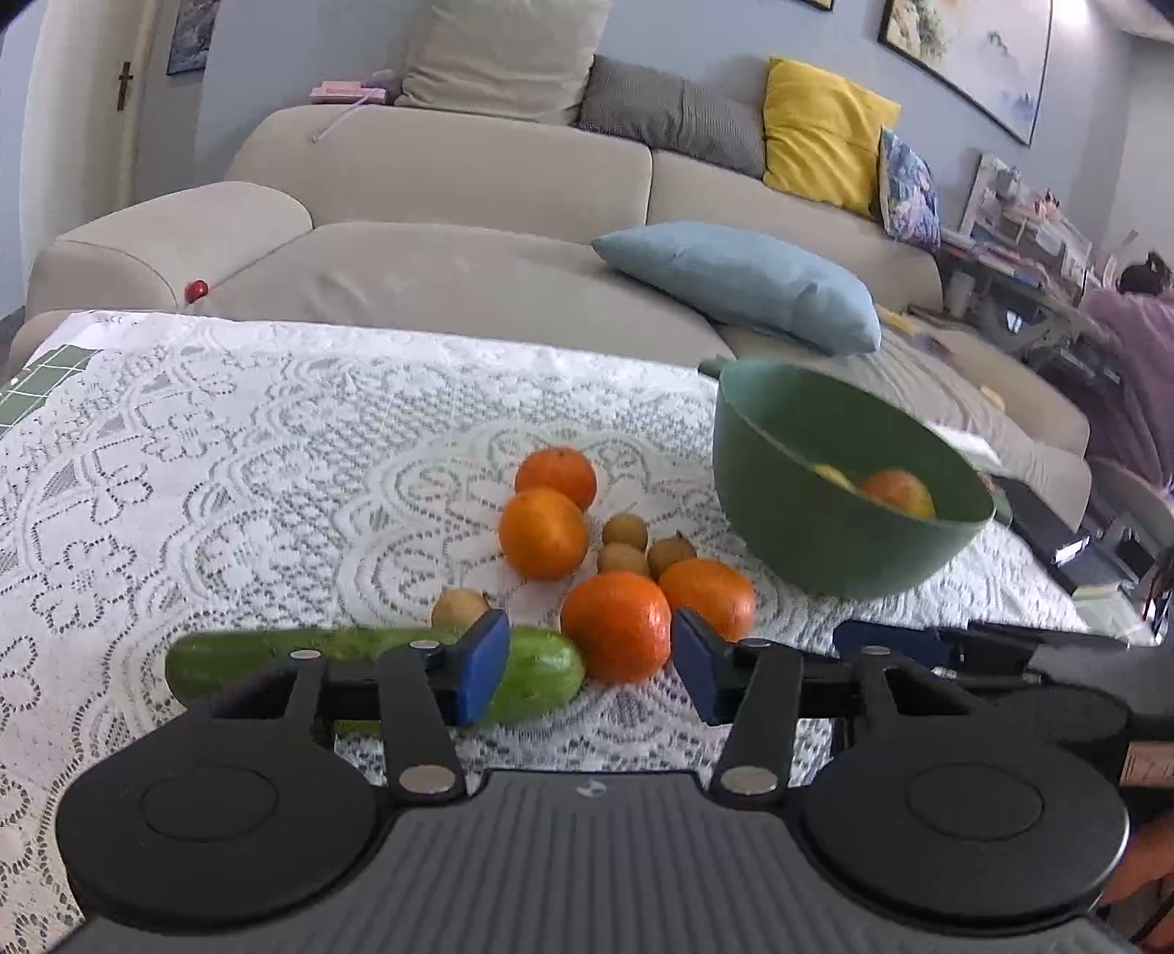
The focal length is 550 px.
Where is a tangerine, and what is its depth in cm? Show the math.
Pixel: (544, 538)
Edges: (543, 488), (543, 580)
Size in pixels = 580 - 488 = 92 px
True size: about 4.2 cm
Distance = focal length * true size / size in pixels = 550 * 4.2 / 92 = 25.1 cm
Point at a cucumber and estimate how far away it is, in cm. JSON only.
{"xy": [544, 667], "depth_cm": 18.4}
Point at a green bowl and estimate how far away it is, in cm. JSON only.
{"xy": [784, 419], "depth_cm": 39.0}
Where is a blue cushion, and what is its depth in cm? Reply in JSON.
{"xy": [752, 279], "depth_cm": 71.5}
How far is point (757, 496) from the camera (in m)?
0.275
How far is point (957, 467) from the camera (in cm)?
32.1
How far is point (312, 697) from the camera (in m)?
0.077
